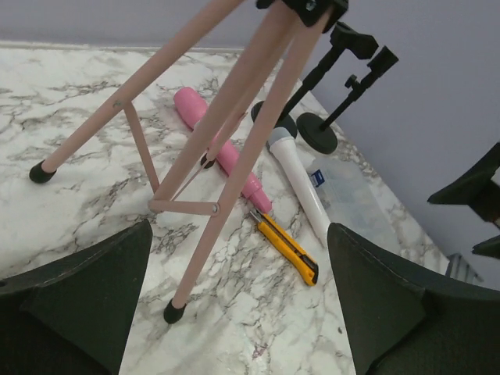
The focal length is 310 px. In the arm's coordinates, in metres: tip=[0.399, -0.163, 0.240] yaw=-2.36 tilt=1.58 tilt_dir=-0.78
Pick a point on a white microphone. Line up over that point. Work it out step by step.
White microphone: pixel (282, 142)
Spot straight below the gripper: (130, 339)
Error right in the picture ≈ 0.172 m
Error up in the picture ≈ 0.345 m
Picture right, in the arm's axes = (cos(yaw), sin(yaw)) = (cos(-2.36), sin(-2.36)) = (-0.710, -0.704)
Picture up, in the arm's axes = (-sin(yaw), cos(yaw)) = (0.704, -0.710)
Move = error right * picture right + error up * picture up = 0.172 * (-0.710, -0.704) + 0.345 * (0.704, -0.710) = (0.121, -0.366) m
Goal = tip + move = (0.399, -0.163) + (0.121, -0.366) = (0.520, -0.529) m
Distance to move = sqrt(0.121^2 + (-0.366)^2) = 0.385 m
Lined up to begin with (within 0.02 m)? 0.385 >= 0.02, so no
